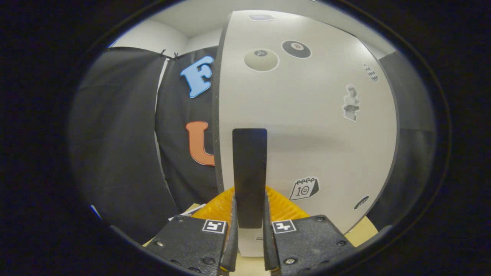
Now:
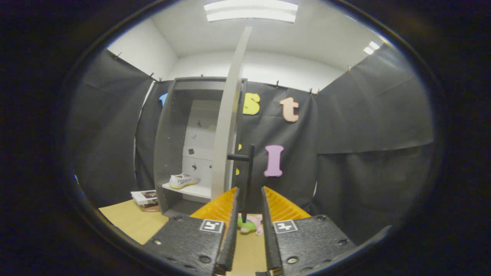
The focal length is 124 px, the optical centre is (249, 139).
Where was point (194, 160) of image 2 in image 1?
hidden
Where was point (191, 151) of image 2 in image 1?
hidden
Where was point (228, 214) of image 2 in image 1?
on the gripper
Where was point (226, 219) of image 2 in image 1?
on the gripper
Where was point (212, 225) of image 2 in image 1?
on the gripper
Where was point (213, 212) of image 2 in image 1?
on the gripper
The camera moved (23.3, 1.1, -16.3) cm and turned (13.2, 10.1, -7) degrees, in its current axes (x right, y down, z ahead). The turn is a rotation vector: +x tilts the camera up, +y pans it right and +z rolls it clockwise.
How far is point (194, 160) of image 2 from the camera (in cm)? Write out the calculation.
In image 1: hidden, so can't triangulate
Depth by eye: about 72.1 cm
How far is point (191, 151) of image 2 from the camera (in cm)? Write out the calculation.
In image 1: hidden, so can't triangulate
Depth by eye: about 72.7 cm
